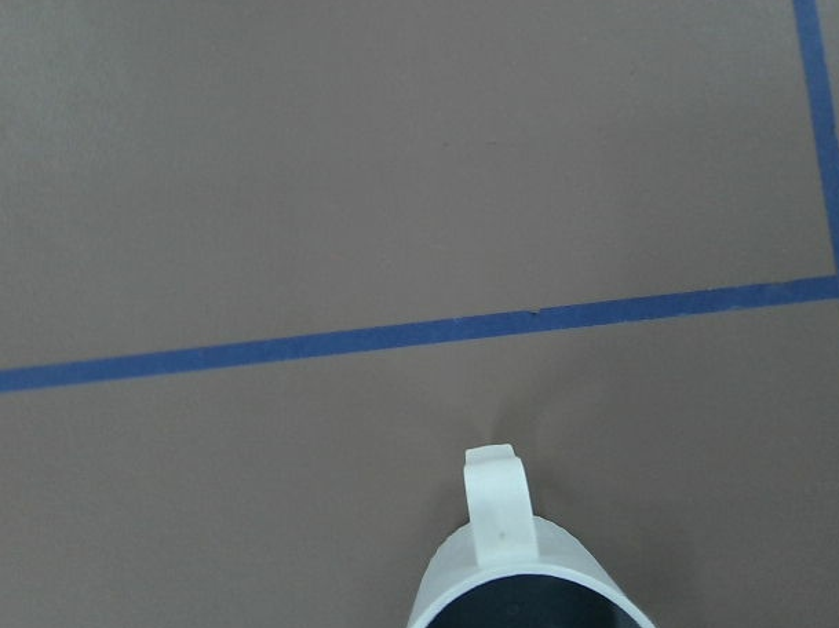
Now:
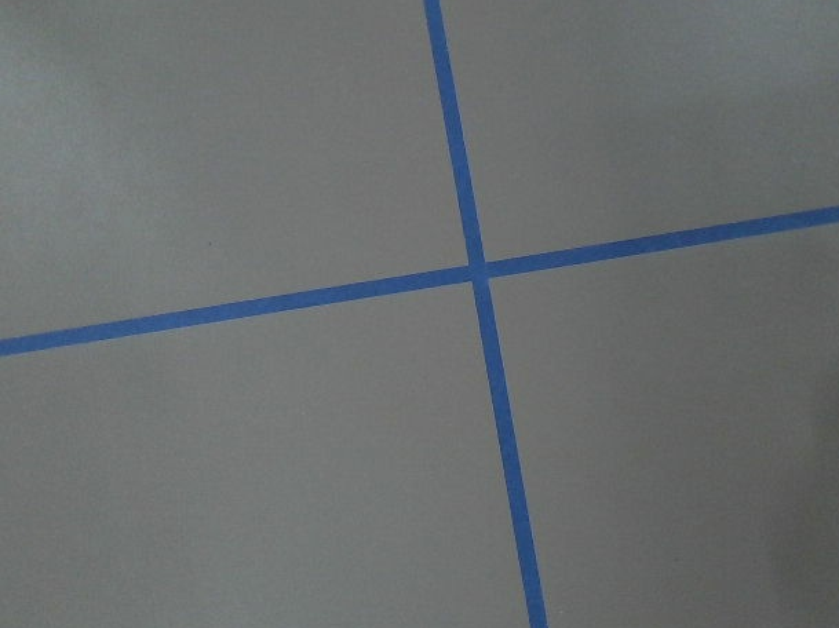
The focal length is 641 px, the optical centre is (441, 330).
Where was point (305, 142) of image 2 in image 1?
out of view
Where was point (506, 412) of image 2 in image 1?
out of view
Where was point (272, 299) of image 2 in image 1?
out of view
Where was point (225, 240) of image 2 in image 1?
out of view
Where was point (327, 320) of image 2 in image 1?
out of view
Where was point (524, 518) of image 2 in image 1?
out of view
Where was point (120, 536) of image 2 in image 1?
out of view
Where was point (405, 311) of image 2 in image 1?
out of view
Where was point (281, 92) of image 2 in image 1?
out of view
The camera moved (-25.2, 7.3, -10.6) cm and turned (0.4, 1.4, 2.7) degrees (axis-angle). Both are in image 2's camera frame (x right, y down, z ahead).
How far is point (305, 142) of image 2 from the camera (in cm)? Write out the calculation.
In image 1: out of view, so can't triangulate
Depth ≈ 39.6 cm
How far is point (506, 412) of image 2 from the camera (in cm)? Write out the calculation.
In image 1: out of view, so can't triangulate
Depth ≈ 37.7 cm
